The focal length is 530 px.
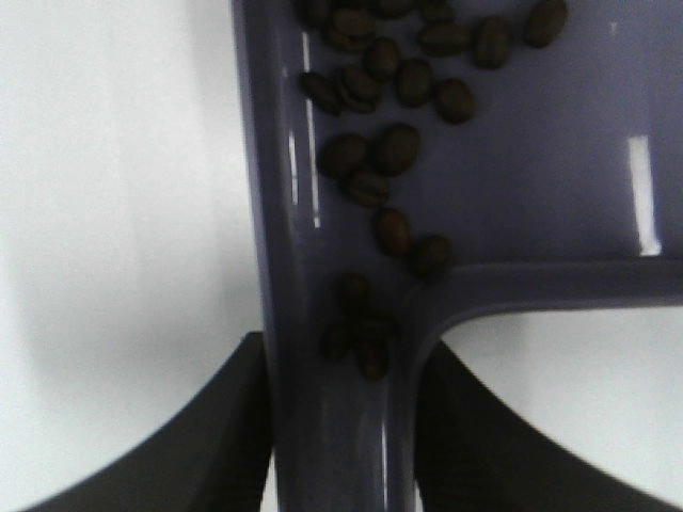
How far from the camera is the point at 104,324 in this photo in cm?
12.7

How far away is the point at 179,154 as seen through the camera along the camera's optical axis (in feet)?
0.39

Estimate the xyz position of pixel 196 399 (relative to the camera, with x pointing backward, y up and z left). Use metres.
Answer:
(-0.088, -0.028, 0.024)

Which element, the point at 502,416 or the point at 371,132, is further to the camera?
the point at 371,132

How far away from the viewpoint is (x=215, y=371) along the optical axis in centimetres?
13.0

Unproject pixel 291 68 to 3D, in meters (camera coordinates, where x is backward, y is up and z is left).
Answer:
(-0.108, 0.034, 0.010)

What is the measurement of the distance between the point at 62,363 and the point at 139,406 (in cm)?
2.1

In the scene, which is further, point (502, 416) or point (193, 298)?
point (193, 298)

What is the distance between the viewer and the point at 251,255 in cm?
12.3

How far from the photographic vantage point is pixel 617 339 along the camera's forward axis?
0.421 ft

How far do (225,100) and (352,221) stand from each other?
0.04 meters

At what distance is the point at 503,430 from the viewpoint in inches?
3.11

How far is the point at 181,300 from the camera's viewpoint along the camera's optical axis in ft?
0.41

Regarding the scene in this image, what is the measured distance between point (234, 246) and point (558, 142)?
0.247 ft

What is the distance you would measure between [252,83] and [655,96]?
85mm

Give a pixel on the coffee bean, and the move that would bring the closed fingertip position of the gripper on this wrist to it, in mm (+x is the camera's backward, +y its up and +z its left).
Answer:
(395, 149), offset (14, 49, -11)

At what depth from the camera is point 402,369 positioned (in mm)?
116
